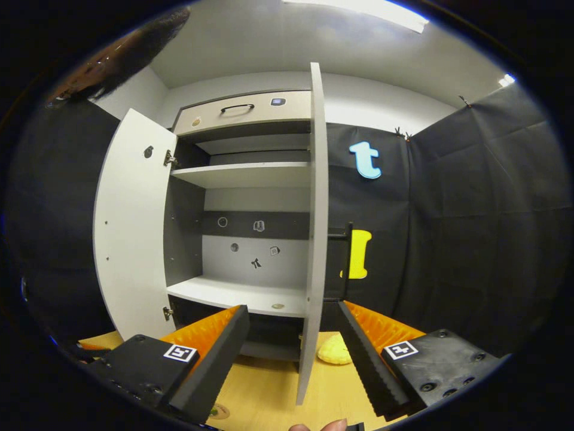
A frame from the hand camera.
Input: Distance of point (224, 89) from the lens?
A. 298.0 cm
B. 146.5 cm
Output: B
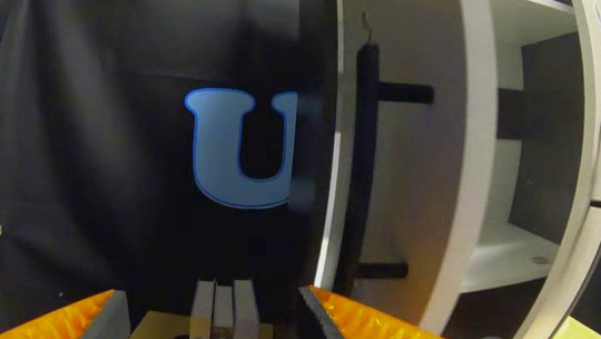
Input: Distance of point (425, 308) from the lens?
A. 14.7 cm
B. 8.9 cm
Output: A
